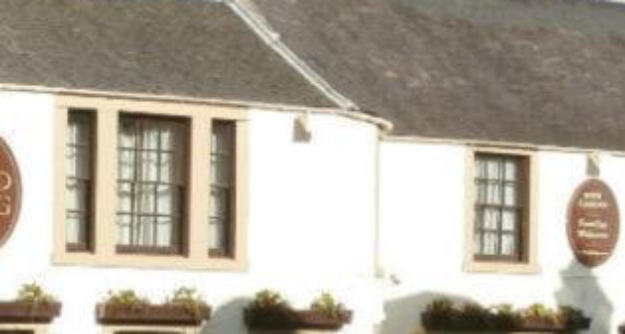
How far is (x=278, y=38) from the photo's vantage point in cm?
3446

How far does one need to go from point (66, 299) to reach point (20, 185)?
1.55 metres

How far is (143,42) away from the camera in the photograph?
1268 inches

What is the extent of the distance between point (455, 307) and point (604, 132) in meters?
4.16

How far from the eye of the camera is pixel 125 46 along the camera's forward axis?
31.9 meters

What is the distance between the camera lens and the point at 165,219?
31.1 meters

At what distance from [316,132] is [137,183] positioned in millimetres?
2651

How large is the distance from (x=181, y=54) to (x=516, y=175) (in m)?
6.07

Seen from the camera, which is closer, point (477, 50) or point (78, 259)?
point (78, 259)

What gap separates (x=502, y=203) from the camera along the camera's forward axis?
35.2m

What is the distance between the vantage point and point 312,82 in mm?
32561

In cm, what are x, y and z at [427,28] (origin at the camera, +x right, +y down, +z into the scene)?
(185, -222, 3782)

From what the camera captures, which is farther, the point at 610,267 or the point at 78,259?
the point at 610,267

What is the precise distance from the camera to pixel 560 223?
3557 cm

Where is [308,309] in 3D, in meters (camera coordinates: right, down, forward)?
(-0.05, 1.91, 31.61)

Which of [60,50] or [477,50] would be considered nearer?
[60,50]

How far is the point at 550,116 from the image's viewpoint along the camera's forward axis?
36.2 meters

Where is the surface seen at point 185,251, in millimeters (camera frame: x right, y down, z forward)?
(-1669, 1109, 30989)

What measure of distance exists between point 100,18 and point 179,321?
4.70 m

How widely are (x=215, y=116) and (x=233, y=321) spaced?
271cm

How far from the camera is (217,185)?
31.4 meters
